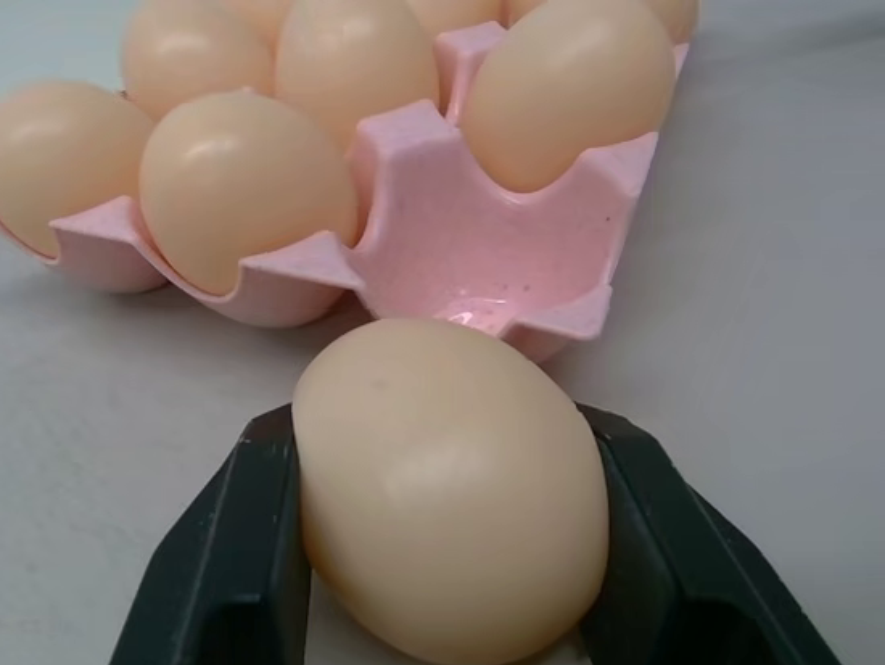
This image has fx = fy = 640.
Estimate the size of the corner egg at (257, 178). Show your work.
Real size ≈ 3.7 cm
Opposite edges: (145, 223), (333, 148)
Apparent size = √((333 − 145)² + (223 − 148)²) = 202 px
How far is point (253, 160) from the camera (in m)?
0.107
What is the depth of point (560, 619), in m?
0.075
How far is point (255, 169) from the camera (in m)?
0.106
